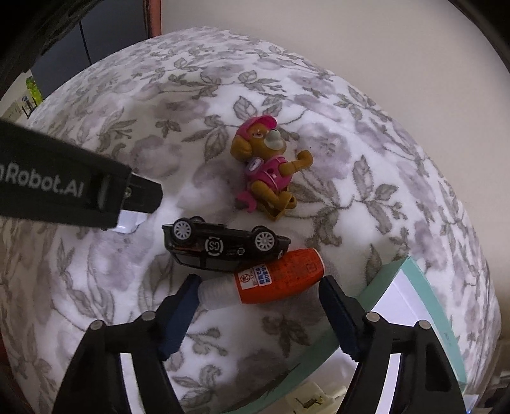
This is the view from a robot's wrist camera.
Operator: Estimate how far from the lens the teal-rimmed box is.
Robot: The camera is 9.2 centimeters from the teal-rimmed box.
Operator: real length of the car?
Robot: Estimated 6.7 centimeters.
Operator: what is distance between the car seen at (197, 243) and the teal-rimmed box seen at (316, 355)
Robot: Somewhere around 9.3 centimeters.
